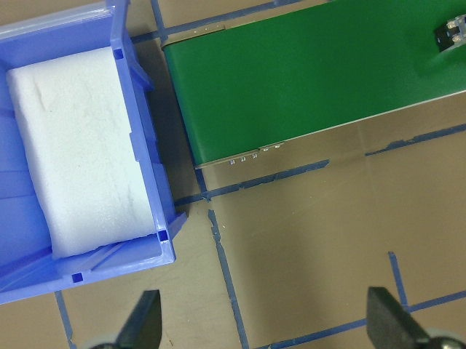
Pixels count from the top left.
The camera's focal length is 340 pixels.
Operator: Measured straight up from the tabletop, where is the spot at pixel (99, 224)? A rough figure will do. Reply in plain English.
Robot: Measured up from the tabletop, the spot at pixel (99, 224) is at 3 centimeters.
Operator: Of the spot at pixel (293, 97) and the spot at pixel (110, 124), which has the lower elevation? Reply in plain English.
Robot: The one that's lower is the spot at pixel (110, 124).
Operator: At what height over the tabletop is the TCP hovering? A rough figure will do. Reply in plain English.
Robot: The fingertips are 33 centimeters off the tabletop.
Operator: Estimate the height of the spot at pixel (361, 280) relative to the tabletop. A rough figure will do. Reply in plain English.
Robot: Measured up from the tabletop, the spot at pixel (361, 280) is at 0 centimeters.
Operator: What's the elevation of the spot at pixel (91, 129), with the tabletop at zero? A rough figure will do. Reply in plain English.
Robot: The spot at pixel (91, 129) is 3 centimeters above the tabletop.
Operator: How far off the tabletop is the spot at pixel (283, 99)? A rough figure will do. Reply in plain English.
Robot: Relative to the tabletop, the height of the spot at pixel (283, 99) is 7 centimeters.
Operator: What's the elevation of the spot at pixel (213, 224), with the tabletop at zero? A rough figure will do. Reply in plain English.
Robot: Measured up from the tabletop, the spot at pixel (213, 224) is at 0 centimeters.
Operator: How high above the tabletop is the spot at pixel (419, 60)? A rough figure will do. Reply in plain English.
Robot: Measured up from the tabletop, the spot at pixel (419, 60) is at 7 centimeters.
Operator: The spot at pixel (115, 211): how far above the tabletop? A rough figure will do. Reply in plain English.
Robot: Measured up from the tabletop, the spot at pixel (115, 211) is at 3 centimeters.
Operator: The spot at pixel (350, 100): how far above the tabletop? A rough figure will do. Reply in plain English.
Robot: Measured up from the tabletop, the spot at pixel (350, 100) is at 7 centimeters.
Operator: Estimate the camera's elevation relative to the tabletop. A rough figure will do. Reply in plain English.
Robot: The camera is 49 centimeters above the tabletop.
